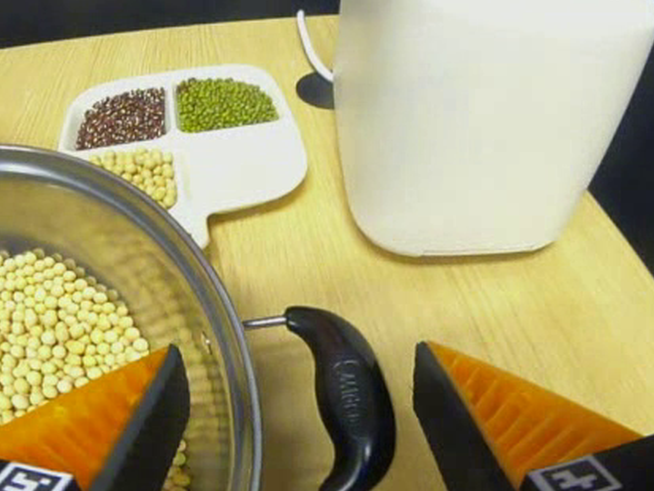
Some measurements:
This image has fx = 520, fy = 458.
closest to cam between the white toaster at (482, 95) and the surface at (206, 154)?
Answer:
The white toaster at (482, 95) is the nearer one.
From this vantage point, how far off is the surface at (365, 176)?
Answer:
Looks like 23.5 cm.
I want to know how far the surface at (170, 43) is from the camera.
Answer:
The camera is 40.9 cm from the surface at (170, 43).
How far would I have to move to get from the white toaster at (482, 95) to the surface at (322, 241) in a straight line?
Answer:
12.5 cm
